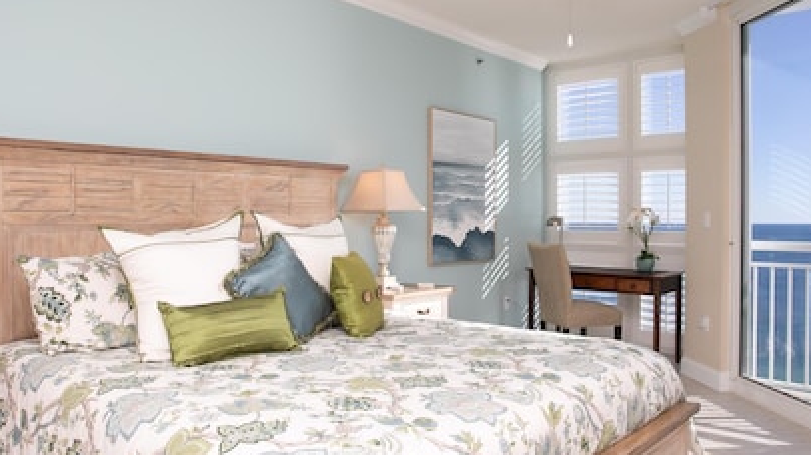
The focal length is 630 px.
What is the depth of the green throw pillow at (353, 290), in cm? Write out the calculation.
Endpoints: (344, 255), (367, 337)
Actual size: about 37.0 cm
Size in the image = sqrt((367 - 344)^2 + (337 - 255)^2) = 85 px
Depth = focal length * actual size / size in the image = 630 * 37.0 / 85 = 274.2 cm
